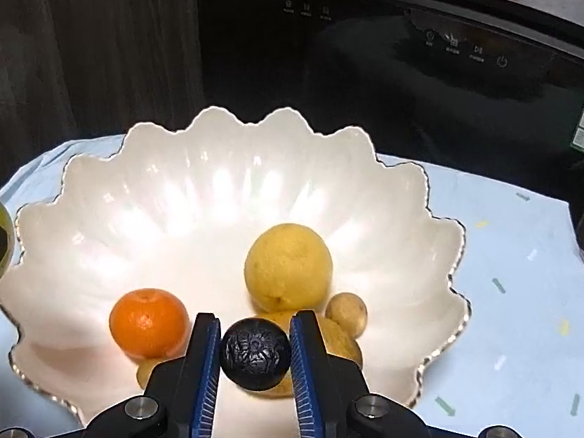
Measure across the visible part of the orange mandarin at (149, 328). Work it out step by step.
Physical size ≈ 4.0 cm
Edges: (149, 288), (149, 359)
Size in pixels = 359 − 288 = 71 px
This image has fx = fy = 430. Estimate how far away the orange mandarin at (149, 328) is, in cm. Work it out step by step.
Depth = focal length × physical size ÷ size in pixels = 430 × 4.0 ÷ 71 = 24.2 cm
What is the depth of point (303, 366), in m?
0.09
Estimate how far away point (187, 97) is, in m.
0.73
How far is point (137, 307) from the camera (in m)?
0.23
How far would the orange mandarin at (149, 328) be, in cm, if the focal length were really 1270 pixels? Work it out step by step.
Depth = focal length × physical size ÷ size in pixels = 1270 × 4.0 ÷ 71 = 71.5 cm
